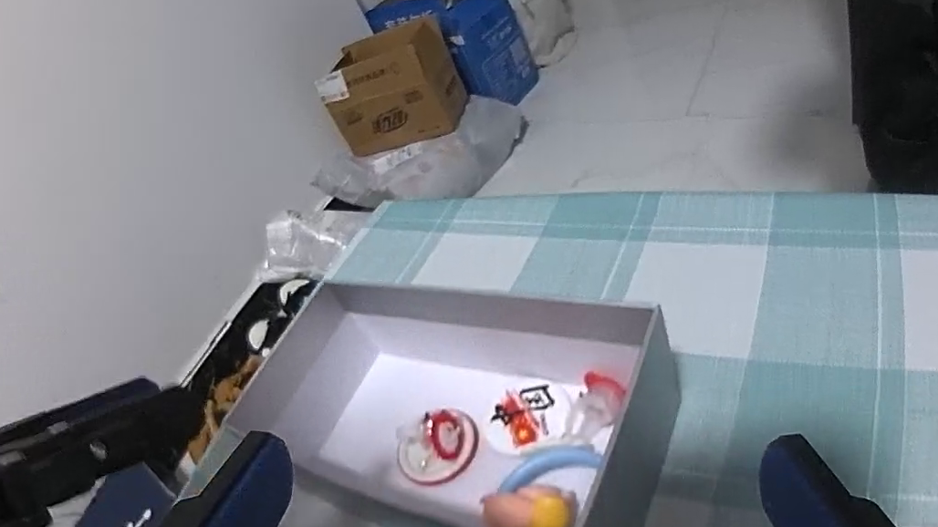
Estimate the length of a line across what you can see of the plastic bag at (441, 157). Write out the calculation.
Physical span ≈ 44.1 cm
Opposite edges: (344, 200), (523, 123)
Apparent span = √((523 - 344)² + (200 - 123)²) = 195 px
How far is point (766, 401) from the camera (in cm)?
22.0
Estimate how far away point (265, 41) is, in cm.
105.9
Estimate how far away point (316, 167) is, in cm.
122.4
